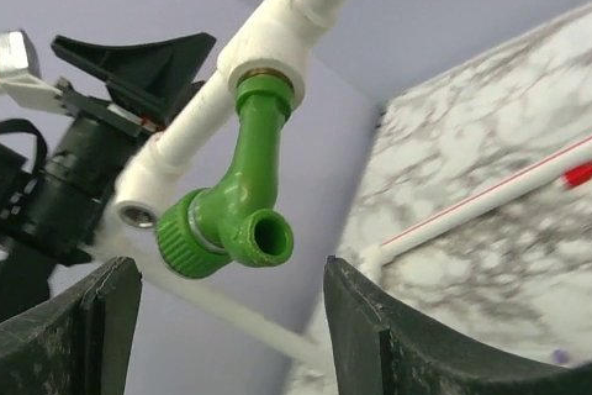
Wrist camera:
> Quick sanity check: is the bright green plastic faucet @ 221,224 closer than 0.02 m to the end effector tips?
no
